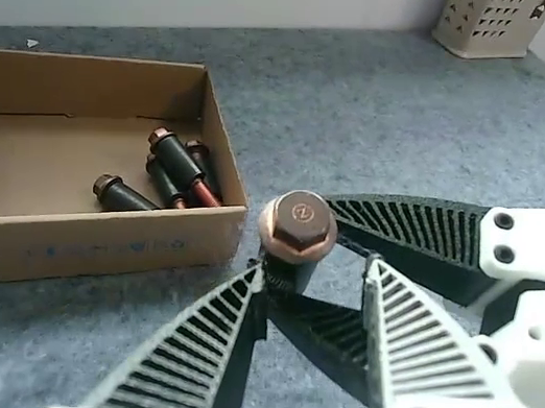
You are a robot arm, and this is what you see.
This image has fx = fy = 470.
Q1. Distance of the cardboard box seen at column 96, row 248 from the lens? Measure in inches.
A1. Maybe 10.1 inches.

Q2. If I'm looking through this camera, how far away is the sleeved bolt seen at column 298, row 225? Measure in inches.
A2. The sleeved bolt seen at column 298, row 225 sits about 4.6 inches away.

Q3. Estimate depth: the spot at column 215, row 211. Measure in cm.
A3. Depth: 26.1 centimetres.

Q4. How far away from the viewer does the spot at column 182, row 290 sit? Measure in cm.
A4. I'd estimate 28.1 centimetres.

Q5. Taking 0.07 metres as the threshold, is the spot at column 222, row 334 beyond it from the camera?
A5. Yes

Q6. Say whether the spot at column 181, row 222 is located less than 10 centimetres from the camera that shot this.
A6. No

